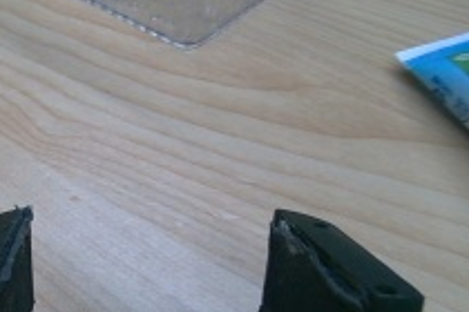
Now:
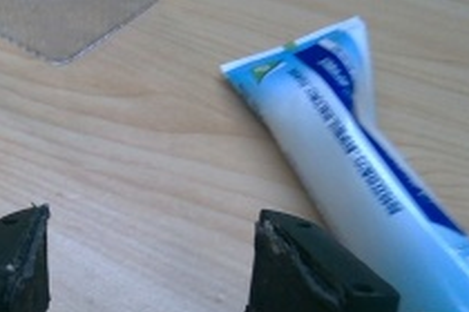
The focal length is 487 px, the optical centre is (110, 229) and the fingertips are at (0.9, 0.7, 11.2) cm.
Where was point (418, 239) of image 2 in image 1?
out of view
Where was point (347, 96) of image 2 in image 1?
out of view
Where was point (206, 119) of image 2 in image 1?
[384, 121]
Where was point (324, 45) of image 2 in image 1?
out of view
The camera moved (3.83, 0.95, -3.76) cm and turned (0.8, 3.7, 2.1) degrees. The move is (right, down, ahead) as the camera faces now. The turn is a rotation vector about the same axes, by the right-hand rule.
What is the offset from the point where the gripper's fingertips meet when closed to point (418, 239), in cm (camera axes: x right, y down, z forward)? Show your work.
Same point in image 1: out of view, so can't triangulate
Estimated depth: about 13.0 cm
Right of the camera = (x - centre x) * depth / focal length = (418 - 110) * 13.0 / 487 = 8.2 cm
Down from the camera = (y - centre y) * depth / focal length = (239 - 229) * 13.0 / 487 = 0.3 cm
Offset = (right, down, depth) - fingertips = (8.2, 0.3, 13.0) - (0.9, 0.7, 11.2) = (7.3, -0.4, 1.8) cm
Between the fingers? no
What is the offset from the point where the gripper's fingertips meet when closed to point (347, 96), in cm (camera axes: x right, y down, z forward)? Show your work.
Same point in image 1: out of view, so can't triangulate
Estimated depth: about 16.1 cm
Right of the camera = (x - centre x) * depth / focal length = (347 - 110) * 16.1 / 487 = 7.8 cm
Down from the camera = (y - centre y) * depth / focal length = (96 - 229) * 16.1 / 487 = -4.4 cm
Offset = (right, down, depth) - fingertips = (7.8, -4.4, 16.1) - (0.9, 0.7, 11.2) = (6.9, -5.1, 4.9) cm
Between the fingers? no
